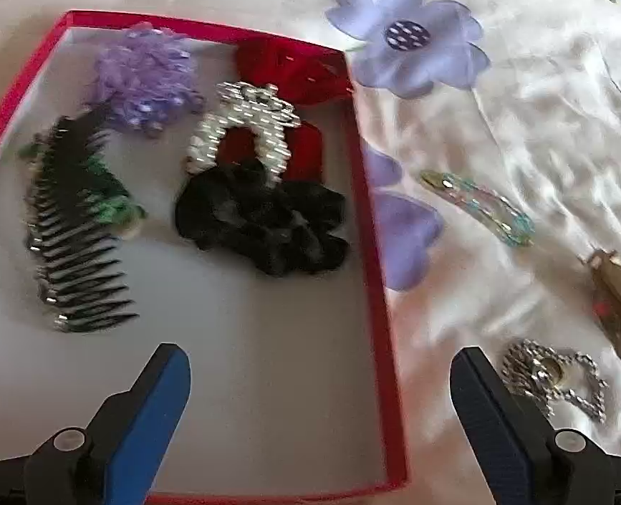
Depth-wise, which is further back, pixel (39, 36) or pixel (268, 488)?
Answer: pixel (39, 36)
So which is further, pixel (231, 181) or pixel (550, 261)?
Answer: pixel (550, 261)
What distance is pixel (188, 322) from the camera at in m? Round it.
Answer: roughly 0.19 m
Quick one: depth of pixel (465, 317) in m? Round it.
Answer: roughly 0.24 m
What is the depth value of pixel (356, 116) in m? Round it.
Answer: roughly 0.26 m
